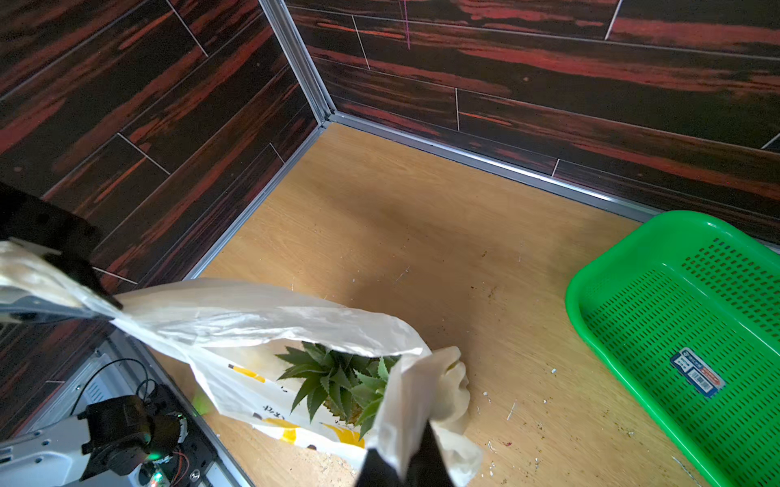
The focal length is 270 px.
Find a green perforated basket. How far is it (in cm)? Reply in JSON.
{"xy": [676, 337], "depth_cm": 40.7}
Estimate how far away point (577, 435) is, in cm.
38.6
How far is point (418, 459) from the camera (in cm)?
6.4
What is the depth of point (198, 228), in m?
0.71
